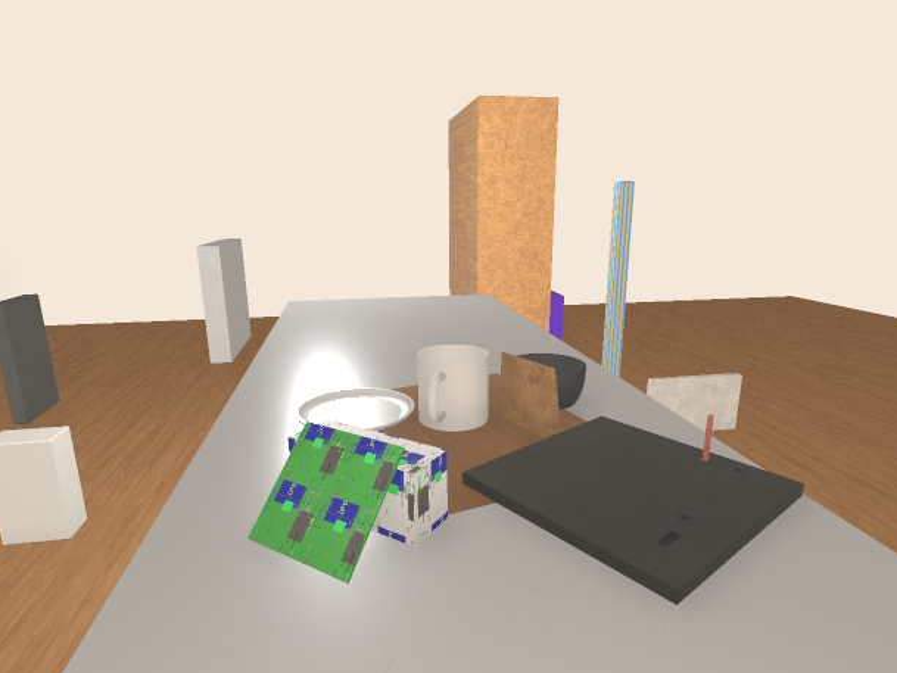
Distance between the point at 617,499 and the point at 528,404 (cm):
19
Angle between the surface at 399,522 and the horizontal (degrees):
90
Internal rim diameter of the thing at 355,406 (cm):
14
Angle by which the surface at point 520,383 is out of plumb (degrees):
0
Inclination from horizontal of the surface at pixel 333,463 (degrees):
46
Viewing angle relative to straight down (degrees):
77
